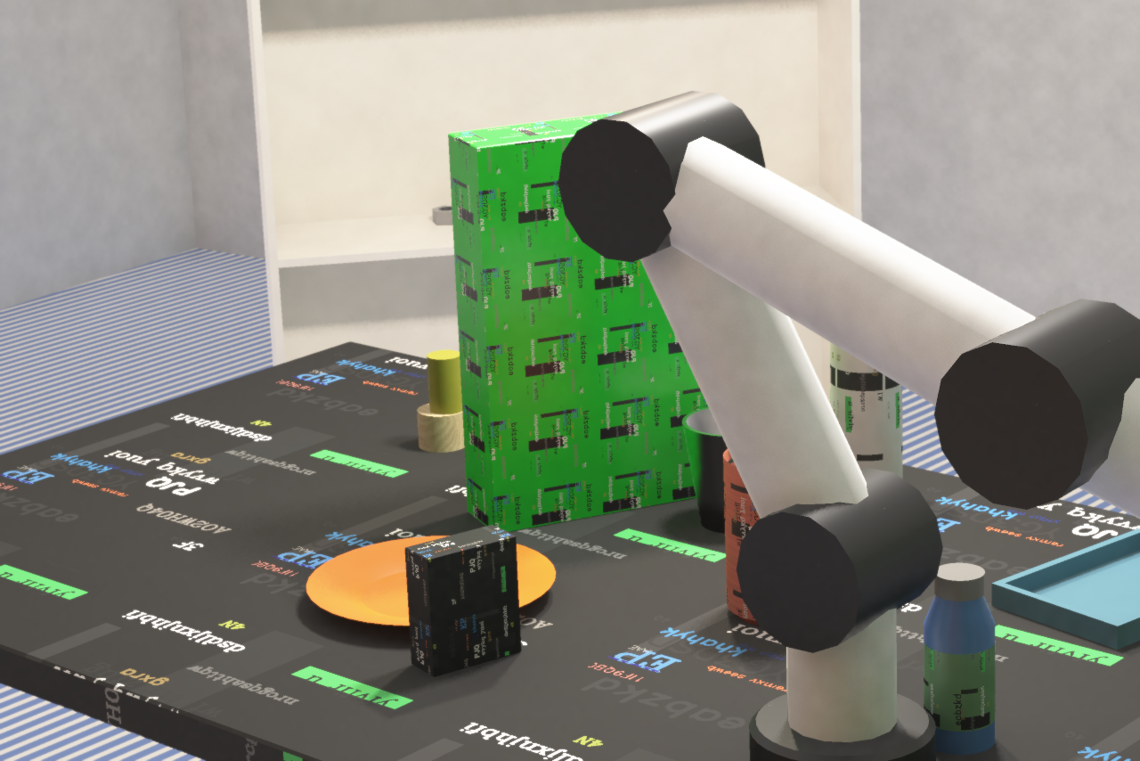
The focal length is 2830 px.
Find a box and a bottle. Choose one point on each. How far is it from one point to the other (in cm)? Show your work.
Box: pixel (463, 600), depth ≈ 183.3 cm
Bottle: pixel (960, 661), depth ≈ 167.2 cm
Difference across the image ≈ 30.1 cm
Depth difference = 183.3 - 167.2 = 16.1 cm
Distance = √(difference across the image² + depth difference²) = √(30.1² + 16.1²) = 34.1 cm
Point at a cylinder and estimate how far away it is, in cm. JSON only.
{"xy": [439, 430], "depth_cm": 227.4}
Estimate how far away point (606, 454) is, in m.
2.108
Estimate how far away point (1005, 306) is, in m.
1.415
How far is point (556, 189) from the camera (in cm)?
203.7
